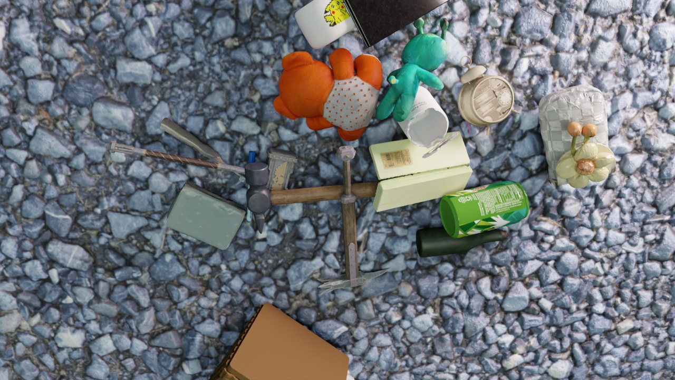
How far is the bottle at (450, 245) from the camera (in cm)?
94.3
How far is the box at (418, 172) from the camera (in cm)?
87.6
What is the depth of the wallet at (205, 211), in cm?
91.8
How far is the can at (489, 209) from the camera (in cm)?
90.1
